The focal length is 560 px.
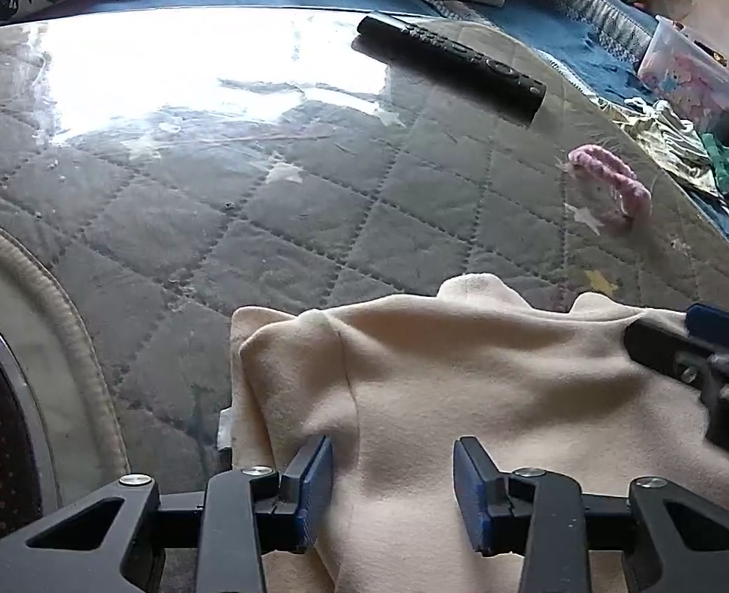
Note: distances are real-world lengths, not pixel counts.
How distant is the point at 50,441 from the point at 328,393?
0.319 feet

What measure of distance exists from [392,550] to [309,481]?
0.046m

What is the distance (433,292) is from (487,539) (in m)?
0.164

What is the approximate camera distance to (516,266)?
28.6 cm

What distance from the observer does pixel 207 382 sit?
194mm

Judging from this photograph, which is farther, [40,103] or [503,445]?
[40,103]

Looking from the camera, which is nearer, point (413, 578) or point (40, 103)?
point (413, 578)

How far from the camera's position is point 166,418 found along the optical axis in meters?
0.181

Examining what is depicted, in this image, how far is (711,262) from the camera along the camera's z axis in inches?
14.16

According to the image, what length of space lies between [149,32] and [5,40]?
0.363ft

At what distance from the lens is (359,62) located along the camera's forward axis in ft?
1.290

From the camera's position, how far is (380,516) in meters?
0.149

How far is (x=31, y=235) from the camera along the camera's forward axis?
212 mm

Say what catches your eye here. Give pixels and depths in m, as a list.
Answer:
- cream garment (510, 387): 0.199 m

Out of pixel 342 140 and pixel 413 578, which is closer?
pixel 413 578

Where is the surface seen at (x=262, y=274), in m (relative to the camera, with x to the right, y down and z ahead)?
(-0.043, -0.010, 0.235)

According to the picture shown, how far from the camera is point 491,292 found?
0.766ft

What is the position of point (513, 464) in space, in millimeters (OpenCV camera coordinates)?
(50, 56, 177)
